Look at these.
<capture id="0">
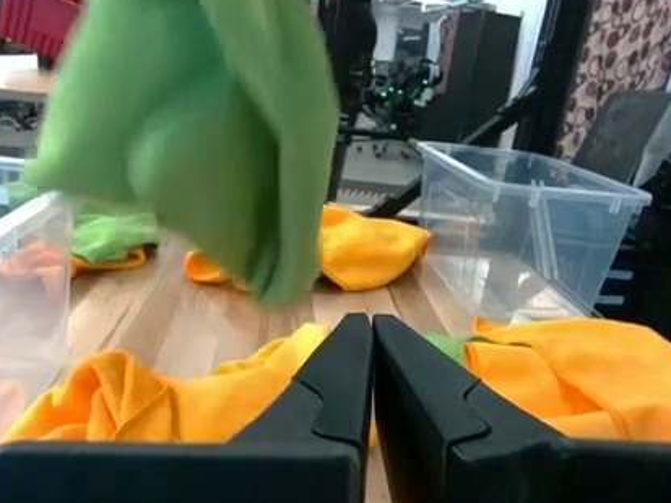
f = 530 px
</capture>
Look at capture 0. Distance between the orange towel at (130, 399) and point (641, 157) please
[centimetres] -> Estimated: 251.0 centimeters.
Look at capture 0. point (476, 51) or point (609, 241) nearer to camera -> Point (609, 241) is closer.
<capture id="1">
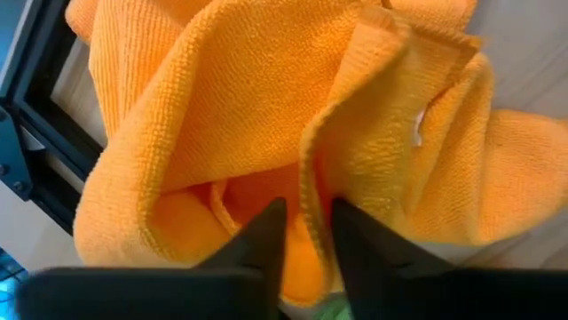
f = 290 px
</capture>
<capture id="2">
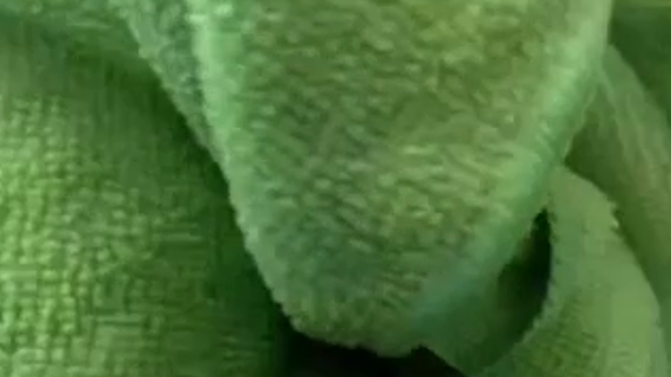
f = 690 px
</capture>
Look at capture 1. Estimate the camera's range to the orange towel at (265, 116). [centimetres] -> Estimated at 12.3 centimeters.
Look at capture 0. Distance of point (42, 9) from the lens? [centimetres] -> It's 185.0 centimeters away.
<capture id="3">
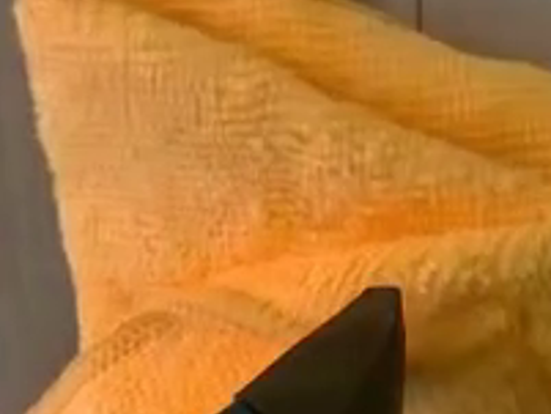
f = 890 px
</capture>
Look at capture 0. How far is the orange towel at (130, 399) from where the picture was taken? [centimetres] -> The camera is 30.4 centimeters from the orange towel at (130, 399).
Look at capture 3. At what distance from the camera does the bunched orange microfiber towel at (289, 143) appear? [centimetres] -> Approximately 12.8 centimeters.
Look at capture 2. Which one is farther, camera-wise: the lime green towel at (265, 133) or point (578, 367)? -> Point (578, 367) is further.
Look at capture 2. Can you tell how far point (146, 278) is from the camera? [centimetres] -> About 8.7 centimeters.
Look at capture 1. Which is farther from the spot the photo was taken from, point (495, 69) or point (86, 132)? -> I think point (86, 132).
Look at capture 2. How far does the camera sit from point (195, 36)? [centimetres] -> Roughly 8.1 centimeters from the viewpoint.
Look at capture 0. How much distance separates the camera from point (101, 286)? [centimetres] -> Around 52.6 centimeters.
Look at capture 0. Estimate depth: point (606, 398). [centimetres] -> 34.2 centimeters or so.
